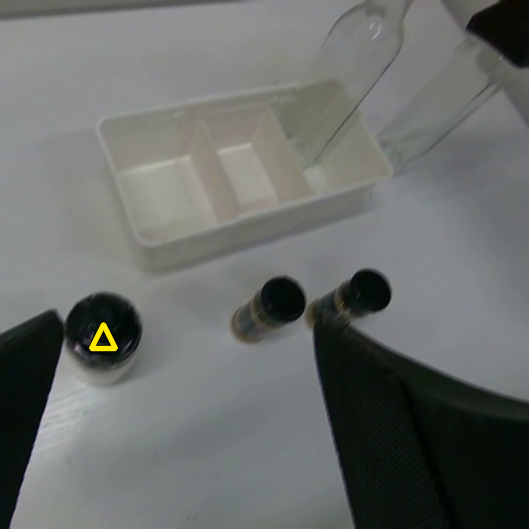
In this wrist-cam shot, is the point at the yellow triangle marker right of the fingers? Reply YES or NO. NO
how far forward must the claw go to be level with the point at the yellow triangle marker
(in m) 0.078 metres
